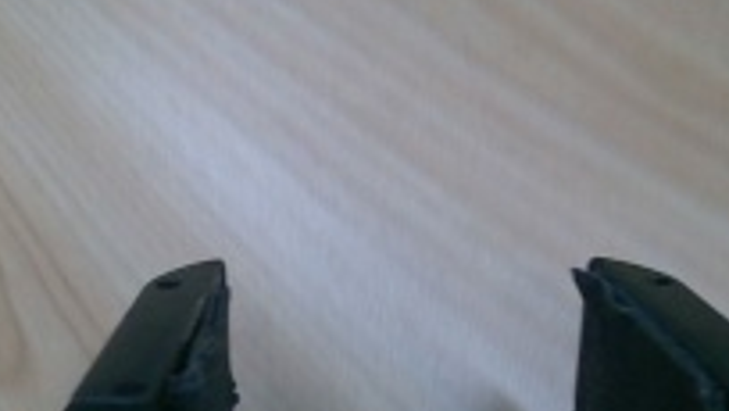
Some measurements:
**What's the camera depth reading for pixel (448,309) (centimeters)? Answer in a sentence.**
Pixel (448,309) appears at a camera distance of 13.1 centimetres.

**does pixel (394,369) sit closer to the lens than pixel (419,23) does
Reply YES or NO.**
YES

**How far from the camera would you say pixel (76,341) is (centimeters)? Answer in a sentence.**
Relative to the camera, pixel (76,341) sits at a depth of 12.1 centimetres.

